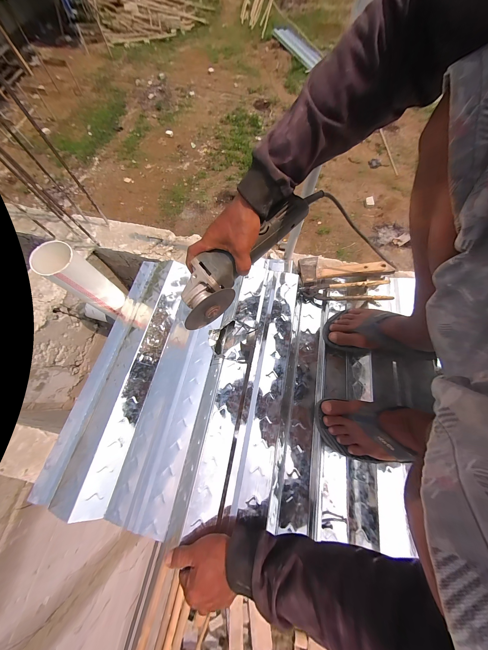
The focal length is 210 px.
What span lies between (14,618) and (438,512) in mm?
1302

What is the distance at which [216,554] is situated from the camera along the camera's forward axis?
305 millimetres

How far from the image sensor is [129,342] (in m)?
0.503

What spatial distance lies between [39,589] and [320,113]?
150.9 cm

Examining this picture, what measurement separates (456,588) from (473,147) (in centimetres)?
28.8

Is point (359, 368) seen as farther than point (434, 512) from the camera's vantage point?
Yes

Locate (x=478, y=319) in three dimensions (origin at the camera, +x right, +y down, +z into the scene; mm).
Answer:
(294, -7, 257)

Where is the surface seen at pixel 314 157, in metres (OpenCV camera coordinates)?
(0.091, -0.216, 0.265)

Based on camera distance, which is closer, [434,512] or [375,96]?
[434,512]

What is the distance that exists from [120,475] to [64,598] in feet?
3.328

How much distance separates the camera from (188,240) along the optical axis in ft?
2.129

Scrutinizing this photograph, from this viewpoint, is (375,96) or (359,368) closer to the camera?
(375,96)

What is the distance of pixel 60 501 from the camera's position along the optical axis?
375mm

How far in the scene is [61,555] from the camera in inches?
31.38

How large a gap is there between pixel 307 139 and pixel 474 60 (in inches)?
5.41

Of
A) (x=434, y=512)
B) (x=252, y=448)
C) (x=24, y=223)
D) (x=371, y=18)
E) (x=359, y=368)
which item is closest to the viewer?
(x=434, y=512)

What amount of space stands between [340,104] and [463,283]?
250mm

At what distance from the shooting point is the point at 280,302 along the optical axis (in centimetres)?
50.2

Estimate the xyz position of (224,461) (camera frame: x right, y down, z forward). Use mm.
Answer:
(-35, 250, 376)

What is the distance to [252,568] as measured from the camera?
273 millimetres

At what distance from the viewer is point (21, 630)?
0.675 meters

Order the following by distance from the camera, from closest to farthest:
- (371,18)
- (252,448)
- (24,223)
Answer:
(371,18)
(252,448)
(24,223)

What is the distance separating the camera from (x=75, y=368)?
68.2 centimetres
